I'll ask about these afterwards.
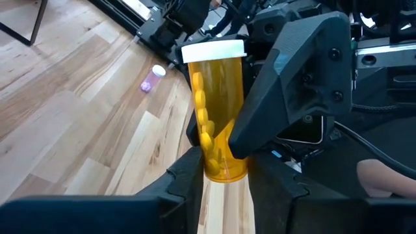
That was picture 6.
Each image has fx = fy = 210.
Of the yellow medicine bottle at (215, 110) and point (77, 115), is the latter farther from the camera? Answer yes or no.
Yes
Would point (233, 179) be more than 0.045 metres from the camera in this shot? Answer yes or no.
Yes
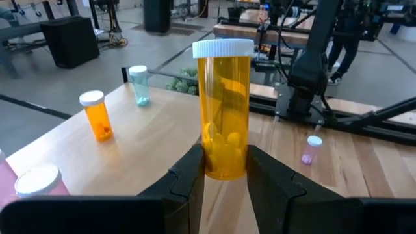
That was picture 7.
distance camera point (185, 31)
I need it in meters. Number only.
4.672
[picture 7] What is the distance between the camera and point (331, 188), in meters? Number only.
0.399
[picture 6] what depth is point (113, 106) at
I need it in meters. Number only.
0.373
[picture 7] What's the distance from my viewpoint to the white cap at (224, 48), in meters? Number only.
0.083
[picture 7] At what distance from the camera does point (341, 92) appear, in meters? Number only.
2.484
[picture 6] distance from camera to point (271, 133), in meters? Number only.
0.100
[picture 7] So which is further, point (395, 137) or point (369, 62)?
point (369, 62)
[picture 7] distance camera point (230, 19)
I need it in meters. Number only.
1.676
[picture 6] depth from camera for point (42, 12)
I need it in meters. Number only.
0.301
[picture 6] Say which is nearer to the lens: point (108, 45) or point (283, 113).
point (283, 113)
